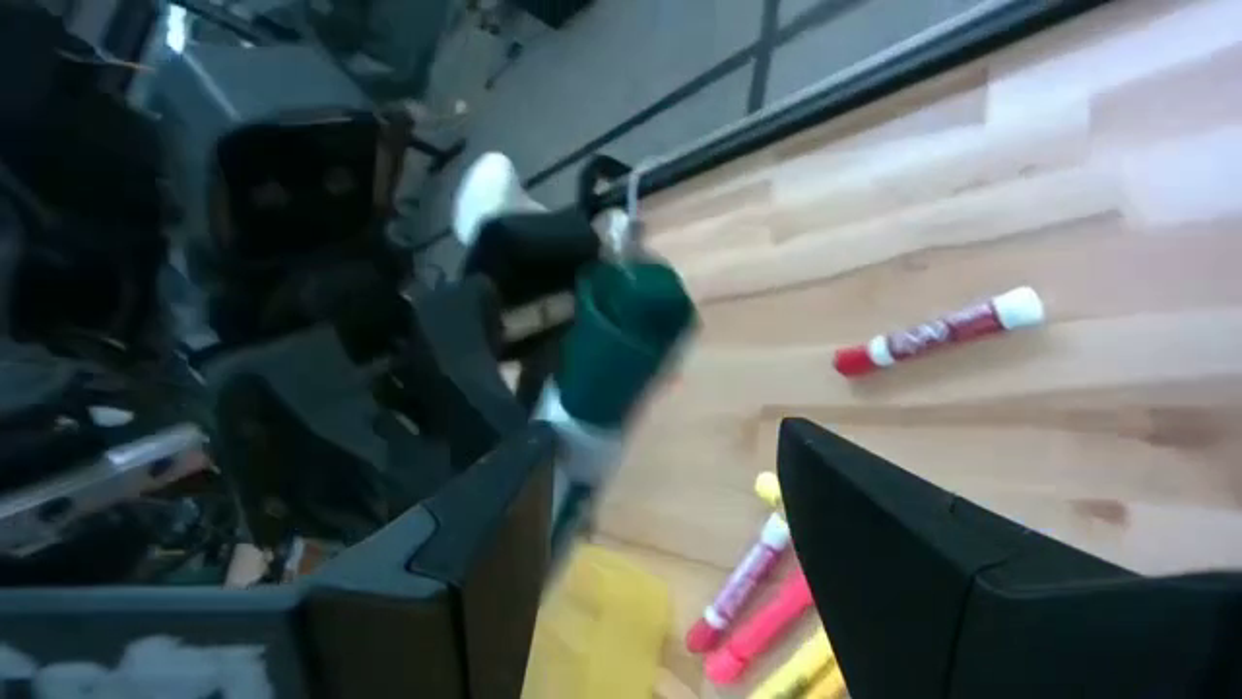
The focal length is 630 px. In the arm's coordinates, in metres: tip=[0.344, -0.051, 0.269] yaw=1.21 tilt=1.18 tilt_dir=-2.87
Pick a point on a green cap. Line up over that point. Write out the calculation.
Green cap: at (625, 336)
Spot straight below the gripper: (676, 454)
Offset right in the image ≈ 0.013 m (as if seen from straight overhead; perspective puts the point's pixel left of the landing spot)
Offset up in the image ≈ 0.010 m
Image right, in the arm's axes = (cos(yaw), sin(yaw)) = (cos(1.21), sin(1.21)) = (0.353, 0.936)
Image up, in the arm's axes = (-sin(yaw), cos(yaw)) = (-0.936, 0.353)
Move = offset right × image right + offset up × image up = 0.013 × (0.353, 0.936) + 0.010 × (-0.936, 0.353) = (-0.005, 0.016) m
Target = tip + move = (0.344, -0.051) + (-0.005, 0.016) = (0.339, -0.035) m
Length of the move = √((-0.005)² + 0.016²) = 0.017 m
Lined up before the move (within 0.02 m)? 0.017 < 0.02, so yes
